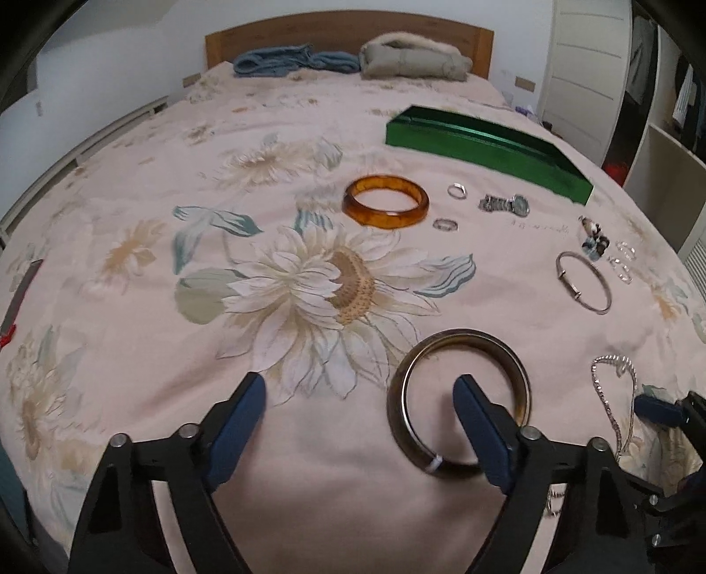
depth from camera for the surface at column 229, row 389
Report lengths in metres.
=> 0.116 meters
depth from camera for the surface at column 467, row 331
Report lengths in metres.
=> 0.139 meters
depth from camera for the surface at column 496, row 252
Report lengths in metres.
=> 0.187 meters
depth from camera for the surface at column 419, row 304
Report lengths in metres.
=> 0.152 meters
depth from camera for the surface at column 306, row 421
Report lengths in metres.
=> 0.112 meters
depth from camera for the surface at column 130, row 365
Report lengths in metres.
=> 0.115 meters
